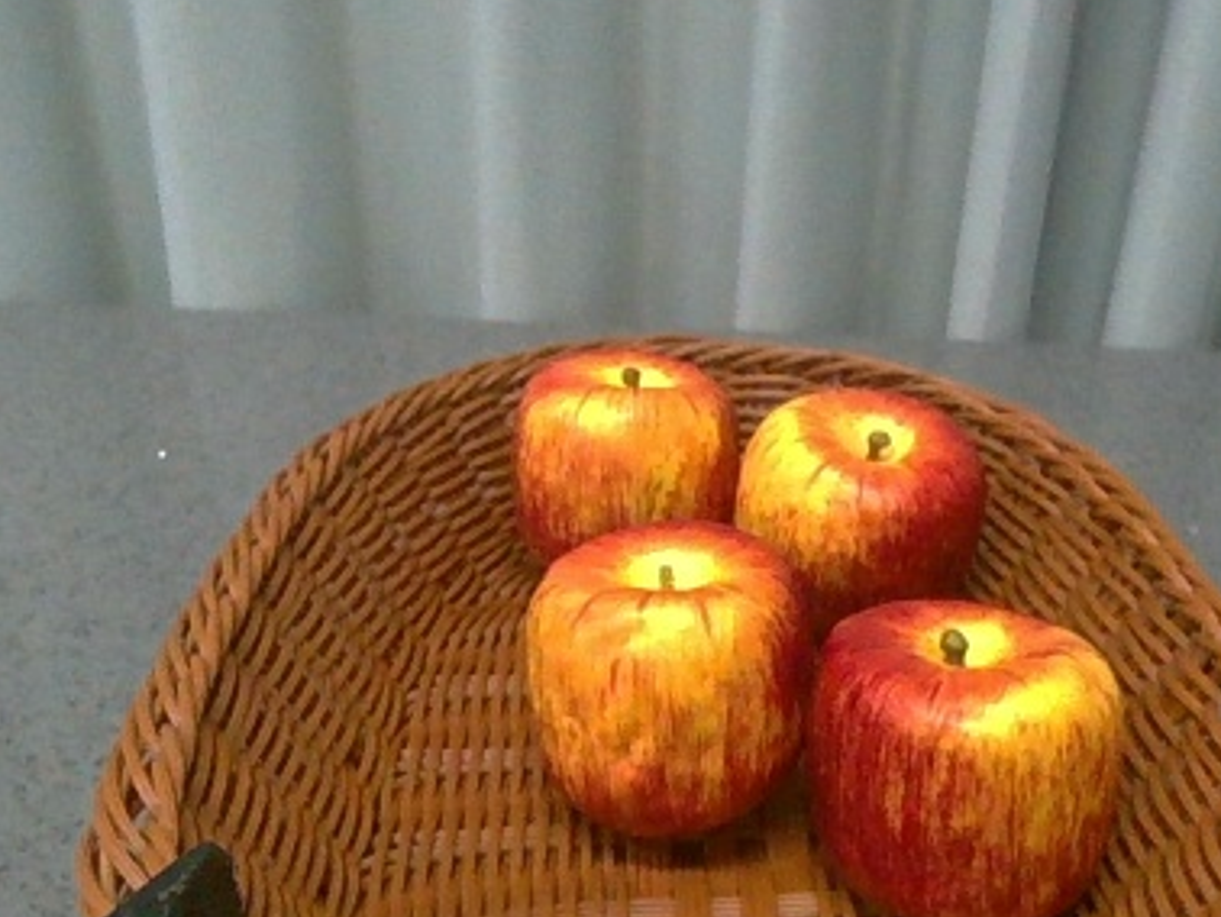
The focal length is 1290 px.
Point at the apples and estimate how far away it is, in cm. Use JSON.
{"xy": [660, 682], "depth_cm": 27.2}
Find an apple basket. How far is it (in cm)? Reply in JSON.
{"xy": [260, 766], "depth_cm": 27.3}
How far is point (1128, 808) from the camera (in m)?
0.286
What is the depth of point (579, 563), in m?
0.299
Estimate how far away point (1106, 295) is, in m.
0.659
